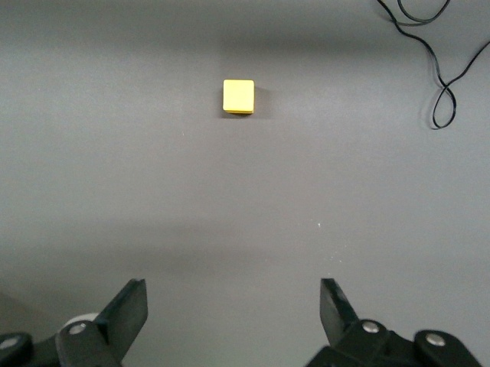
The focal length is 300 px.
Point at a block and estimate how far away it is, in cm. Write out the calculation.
Position in the image: (237, 97)
Edge pixels: (238, 114), (239, 79)
Size in pixels = sqrt((239 - 238)^2 + (114 - 79)^2) = 35 px
Physical size ≈ 5.6 cm
Depth = focal length * physical size / size in pixels = 300 * 5.6 / 35 = 48.0 cm
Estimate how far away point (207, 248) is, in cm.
58.3
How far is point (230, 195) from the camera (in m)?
0.56
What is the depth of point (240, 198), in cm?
56.5
